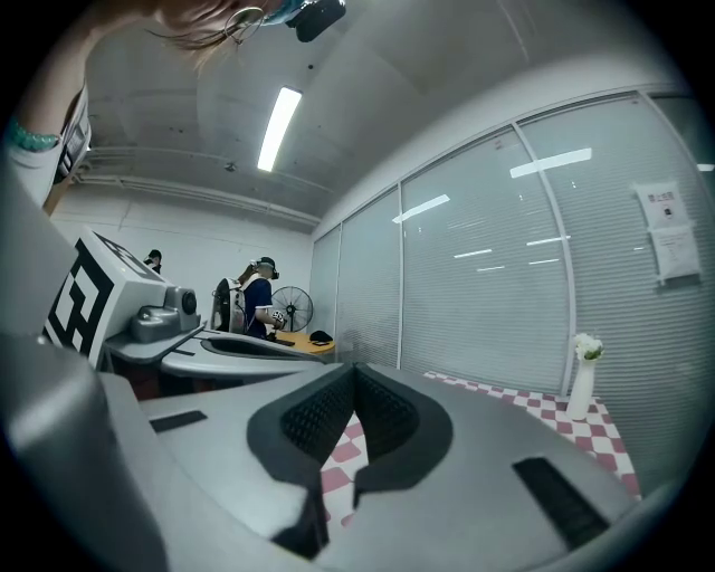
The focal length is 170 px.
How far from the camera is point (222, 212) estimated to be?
2.445 meters

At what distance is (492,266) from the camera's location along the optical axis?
2.679 feet

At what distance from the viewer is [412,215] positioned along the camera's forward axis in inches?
52.77

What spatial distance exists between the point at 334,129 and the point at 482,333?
3.012 metres

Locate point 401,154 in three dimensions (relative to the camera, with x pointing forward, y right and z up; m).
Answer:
(1.496, 0.449, 1.358)

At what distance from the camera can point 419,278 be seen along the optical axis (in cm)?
122.9

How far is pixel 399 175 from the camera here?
58.95 inches

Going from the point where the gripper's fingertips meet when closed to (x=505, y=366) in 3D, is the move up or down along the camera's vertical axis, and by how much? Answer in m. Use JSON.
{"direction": "down", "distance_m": 0.395}

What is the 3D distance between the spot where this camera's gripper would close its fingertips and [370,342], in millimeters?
1565

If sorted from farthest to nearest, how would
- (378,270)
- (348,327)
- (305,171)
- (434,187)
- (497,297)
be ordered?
(305,171)
(348,327)
(378,270)
(434,187)
(497,297)

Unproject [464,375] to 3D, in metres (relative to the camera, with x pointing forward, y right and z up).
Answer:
(0.850, 0.638, -0.563)

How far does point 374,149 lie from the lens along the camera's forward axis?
1.897m

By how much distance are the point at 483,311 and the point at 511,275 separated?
0.253m

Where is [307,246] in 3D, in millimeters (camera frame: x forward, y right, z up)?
(3264, -1029, 744)

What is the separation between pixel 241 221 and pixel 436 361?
11.617ft

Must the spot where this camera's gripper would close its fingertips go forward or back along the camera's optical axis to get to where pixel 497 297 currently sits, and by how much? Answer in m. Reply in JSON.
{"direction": "forward", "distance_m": 0.668}

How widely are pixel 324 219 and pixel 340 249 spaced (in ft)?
3.323

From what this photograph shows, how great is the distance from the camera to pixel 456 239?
1.015m

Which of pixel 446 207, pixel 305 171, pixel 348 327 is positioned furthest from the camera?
pixel 305 171

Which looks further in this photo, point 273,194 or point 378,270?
point 273,194

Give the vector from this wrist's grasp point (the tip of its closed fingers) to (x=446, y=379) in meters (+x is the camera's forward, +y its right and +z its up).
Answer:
(0.759, 0.531, -0.524)

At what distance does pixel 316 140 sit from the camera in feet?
7.008

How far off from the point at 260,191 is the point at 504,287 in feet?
12.219

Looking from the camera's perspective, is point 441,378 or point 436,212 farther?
point 436,212

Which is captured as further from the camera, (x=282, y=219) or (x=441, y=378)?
(x=282, y=219)

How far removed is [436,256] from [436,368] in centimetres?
77.6

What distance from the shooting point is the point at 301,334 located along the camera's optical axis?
6.839 feet
